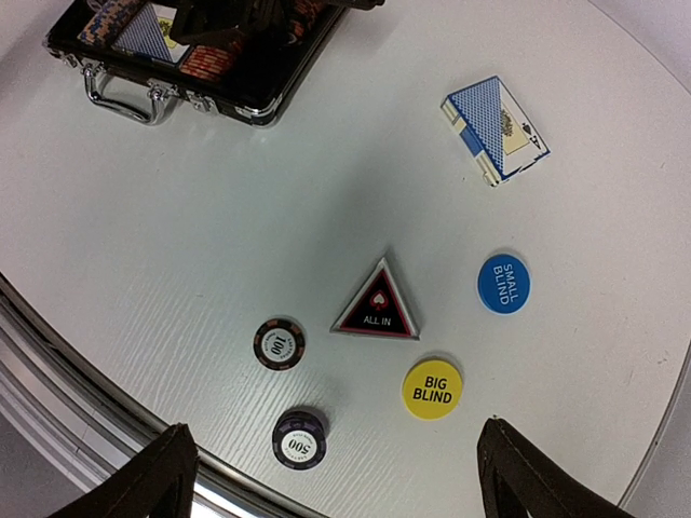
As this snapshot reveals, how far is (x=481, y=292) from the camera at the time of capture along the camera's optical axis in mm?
293

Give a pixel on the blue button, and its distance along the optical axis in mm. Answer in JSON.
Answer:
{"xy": [503, 283], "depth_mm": 293}

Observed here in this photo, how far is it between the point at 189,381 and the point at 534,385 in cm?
29.7

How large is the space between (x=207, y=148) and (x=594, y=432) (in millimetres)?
460

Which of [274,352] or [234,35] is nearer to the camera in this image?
[234,35]

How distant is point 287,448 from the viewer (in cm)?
24.7

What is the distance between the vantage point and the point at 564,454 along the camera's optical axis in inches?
11.07

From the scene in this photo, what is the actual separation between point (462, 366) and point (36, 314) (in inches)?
15.42

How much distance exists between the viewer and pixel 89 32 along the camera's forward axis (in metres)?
0.259

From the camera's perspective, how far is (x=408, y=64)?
12.59 inches

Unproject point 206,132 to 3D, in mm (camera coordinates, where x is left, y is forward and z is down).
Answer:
(115, 300, -112)

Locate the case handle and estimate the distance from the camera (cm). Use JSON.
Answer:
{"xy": [119, 103], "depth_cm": 29.3}

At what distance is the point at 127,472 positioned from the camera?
0.065 metres

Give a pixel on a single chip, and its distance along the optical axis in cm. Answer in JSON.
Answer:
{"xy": [278, 344], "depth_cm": 27.9}

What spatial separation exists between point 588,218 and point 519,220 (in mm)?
88

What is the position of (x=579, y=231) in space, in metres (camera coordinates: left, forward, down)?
(-0.235, 0.309, -0.028)

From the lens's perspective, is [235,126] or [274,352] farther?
[235,126]

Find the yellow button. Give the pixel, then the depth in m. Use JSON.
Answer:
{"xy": [432, 390], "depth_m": 0.278}

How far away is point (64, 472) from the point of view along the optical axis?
0.239 metres

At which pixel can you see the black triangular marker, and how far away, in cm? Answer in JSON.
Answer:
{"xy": [376, 303], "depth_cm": 28.3}

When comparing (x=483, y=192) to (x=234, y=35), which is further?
(x=483, y=192)

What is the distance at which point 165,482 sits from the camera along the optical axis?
7.4 cm
